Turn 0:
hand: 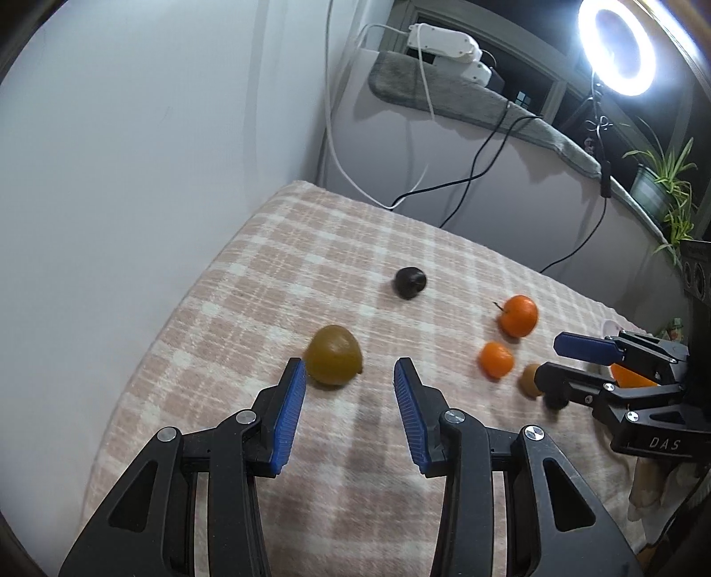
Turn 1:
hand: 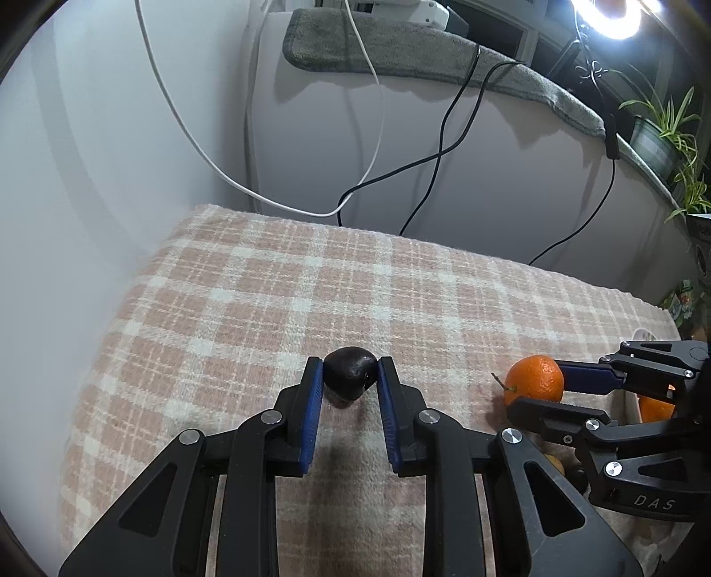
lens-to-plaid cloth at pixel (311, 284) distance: 17 centimetres
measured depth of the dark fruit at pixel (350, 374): 11 centimetres
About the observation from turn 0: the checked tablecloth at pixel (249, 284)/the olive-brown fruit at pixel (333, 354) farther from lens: the checked tablecloth
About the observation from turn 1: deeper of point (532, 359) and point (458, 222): point (458, 222)
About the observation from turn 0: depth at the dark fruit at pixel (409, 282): 20 centimetres
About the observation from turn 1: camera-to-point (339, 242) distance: 20 centimetres
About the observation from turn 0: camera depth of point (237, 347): 15 centimetres
